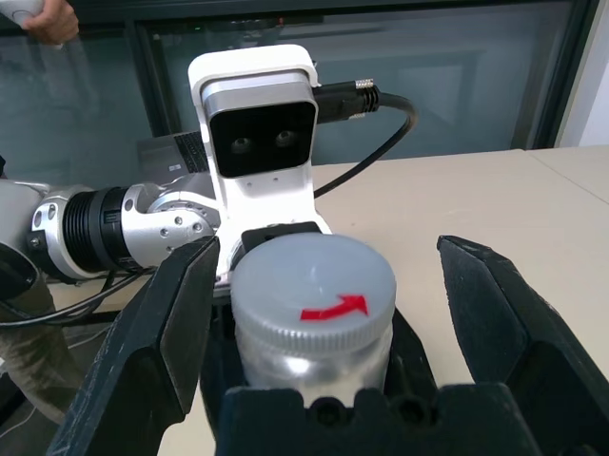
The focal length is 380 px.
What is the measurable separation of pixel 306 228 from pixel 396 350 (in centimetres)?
6.9

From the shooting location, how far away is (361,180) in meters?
0.66

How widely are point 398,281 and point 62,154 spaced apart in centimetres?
124.0

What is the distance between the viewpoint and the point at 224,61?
0.15 m

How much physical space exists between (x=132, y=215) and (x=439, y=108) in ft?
4.20

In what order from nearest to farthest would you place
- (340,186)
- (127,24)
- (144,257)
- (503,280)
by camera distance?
(503,280)
(144,257)
(340,186)
(127,24)

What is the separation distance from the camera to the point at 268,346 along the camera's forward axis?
0.11 metres

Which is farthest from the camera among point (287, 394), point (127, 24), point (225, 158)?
point (127, 24)

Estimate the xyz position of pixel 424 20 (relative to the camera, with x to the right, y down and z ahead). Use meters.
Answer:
(0.383, -0.618, 1.117)

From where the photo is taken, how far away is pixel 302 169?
182 mm

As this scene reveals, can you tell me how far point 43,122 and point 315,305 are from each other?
4.536ft

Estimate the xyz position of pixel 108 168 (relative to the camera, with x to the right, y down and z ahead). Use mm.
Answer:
(-632, -194, 1257)

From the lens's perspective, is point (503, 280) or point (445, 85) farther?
point (445, 85)

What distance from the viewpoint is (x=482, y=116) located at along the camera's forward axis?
1357 mm

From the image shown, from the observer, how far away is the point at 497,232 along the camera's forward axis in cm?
49.1

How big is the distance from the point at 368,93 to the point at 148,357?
0.510 feet

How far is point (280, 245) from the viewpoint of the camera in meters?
0.13

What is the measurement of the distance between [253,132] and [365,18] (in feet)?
3.67

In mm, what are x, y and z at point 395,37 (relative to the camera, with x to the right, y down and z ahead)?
(298, -573, 1131)

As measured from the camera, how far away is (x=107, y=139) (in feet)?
3.96

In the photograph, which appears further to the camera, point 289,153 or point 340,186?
point 340,186

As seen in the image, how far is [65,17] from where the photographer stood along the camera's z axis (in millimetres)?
614

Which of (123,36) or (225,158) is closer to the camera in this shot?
(225,158)
